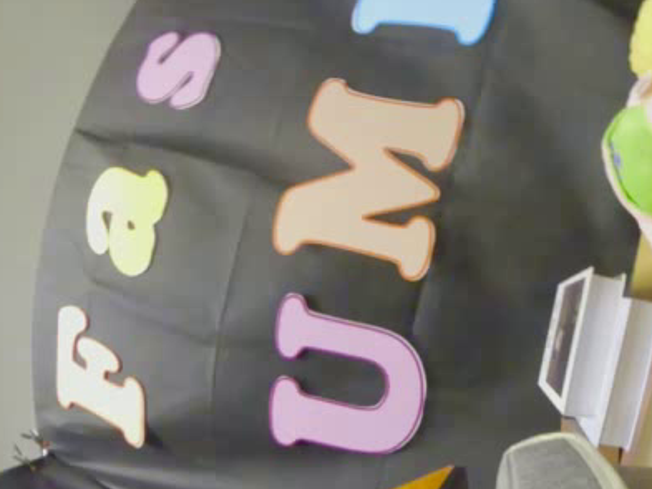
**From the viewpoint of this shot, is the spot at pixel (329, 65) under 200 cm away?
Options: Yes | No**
Yes

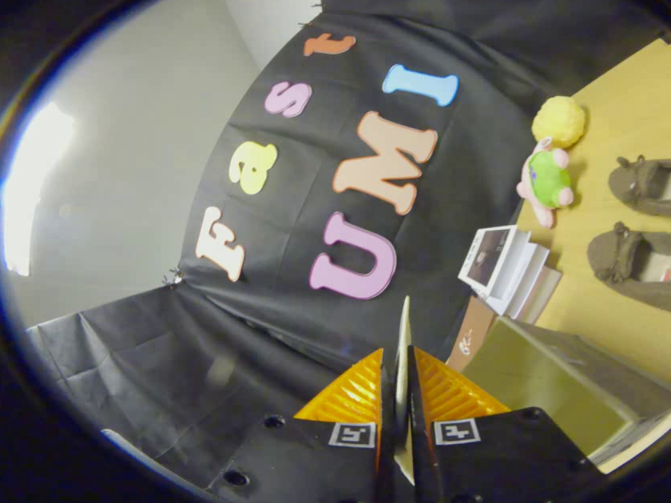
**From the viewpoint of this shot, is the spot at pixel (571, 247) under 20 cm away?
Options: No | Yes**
No

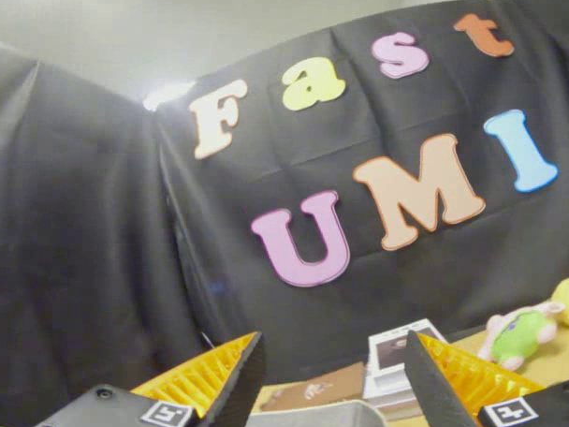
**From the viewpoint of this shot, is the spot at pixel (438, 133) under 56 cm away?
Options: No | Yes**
No

